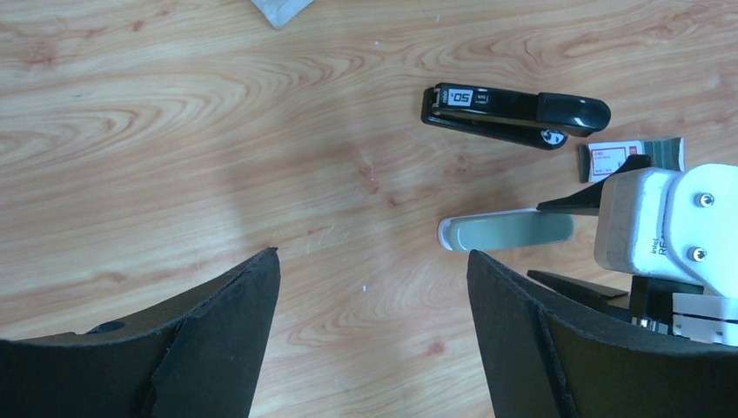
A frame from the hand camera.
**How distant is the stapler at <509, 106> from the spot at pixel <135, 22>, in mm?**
about 299 mm

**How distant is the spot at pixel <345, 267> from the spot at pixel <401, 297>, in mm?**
about 59 mm

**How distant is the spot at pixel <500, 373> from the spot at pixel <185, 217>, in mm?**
about 265 mm

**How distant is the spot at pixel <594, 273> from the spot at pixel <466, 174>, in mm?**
about 179 mm

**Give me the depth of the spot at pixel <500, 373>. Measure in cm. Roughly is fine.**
about 11 cm

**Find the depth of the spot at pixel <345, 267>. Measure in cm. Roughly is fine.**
about 33 cm

